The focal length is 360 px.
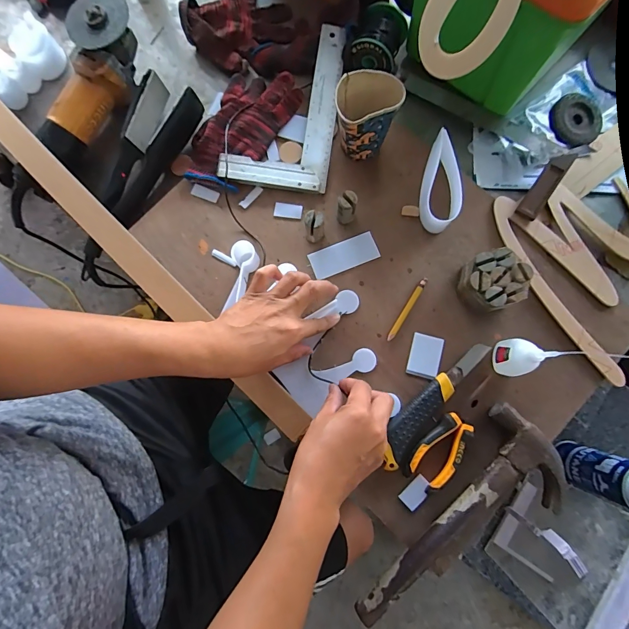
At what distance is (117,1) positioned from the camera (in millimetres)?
474

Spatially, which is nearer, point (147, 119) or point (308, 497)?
point (308, 497)

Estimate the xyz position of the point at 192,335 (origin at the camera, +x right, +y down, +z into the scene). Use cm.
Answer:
(-12.5, 2.1, 37.0)

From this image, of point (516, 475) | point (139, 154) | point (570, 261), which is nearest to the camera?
point (516, 475)

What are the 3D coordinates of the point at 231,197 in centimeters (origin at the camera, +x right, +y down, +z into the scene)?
(-11.7, -16.5, 51.0)

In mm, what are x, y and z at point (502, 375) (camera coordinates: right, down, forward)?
(236, 77, 455)

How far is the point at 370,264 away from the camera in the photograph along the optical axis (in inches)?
19.45

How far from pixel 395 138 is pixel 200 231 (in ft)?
1.020

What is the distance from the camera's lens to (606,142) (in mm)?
523

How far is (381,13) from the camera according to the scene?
507 millimetres

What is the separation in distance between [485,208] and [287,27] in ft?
1.397

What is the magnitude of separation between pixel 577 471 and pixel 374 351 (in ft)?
1.249

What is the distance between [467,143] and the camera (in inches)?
20.99

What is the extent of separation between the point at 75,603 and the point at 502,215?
0.603 m

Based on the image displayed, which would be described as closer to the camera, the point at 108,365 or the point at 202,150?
the point at 108,365

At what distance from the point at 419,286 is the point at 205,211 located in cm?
31.3

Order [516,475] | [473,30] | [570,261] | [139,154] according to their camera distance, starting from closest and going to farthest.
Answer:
[473,30], [516,475], [570,261], [139,154]

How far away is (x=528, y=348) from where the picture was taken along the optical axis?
406mm

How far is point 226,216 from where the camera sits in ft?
1.669

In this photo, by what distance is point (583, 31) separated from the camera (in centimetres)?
54.0

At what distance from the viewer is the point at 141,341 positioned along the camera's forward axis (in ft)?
1.138

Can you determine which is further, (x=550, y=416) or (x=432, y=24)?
(x=550, y=416)

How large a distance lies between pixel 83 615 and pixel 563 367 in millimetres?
550
